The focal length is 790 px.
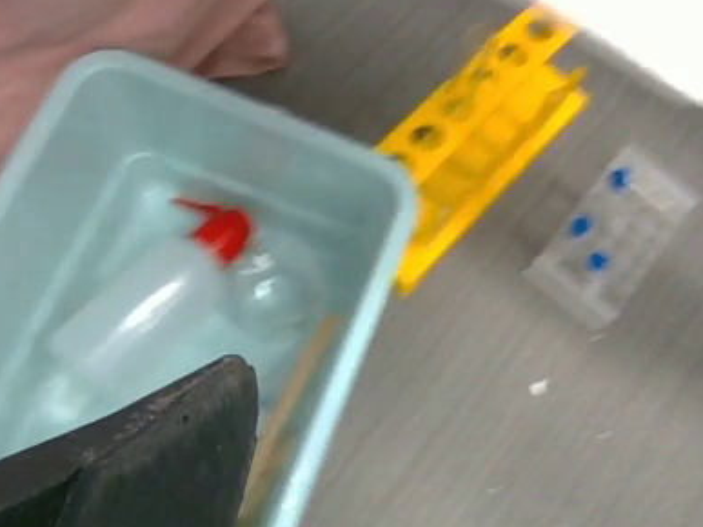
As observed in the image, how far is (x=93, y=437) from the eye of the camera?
108 millimetres

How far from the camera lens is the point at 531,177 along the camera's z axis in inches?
25.17

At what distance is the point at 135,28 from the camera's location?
478 millimetres

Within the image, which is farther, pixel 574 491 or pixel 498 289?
pixel 498 289

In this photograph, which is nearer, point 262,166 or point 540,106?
point 262,166

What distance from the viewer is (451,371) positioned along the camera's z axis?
58.9 centimetres

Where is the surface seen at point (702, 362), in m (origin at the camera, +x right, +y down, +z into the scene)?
(0.286, 0.081, 0.603)

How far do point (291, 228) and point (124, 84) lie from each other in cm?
15.3

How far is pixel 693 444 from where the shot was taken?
583 millimetres

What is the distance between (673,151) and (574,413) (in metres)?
0.252

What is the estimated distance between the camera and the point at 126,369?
53.0 centimetres

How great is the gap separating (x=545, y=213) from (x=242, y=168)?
246 millimetres

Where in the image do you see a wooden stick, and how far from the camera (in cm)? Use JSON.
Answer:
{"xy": [289, 389], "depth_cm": 57.0}

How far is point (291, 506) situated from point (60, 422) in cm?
21.2

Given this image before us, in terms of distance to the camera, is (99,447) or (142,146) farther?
(142,146)

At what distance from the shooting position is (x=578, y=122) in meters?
0.657

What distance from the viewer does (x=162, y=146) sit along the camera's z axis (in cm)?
56.5

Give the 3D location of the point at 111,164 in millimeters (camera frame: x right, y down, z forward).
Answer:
(-155, -66, 561)
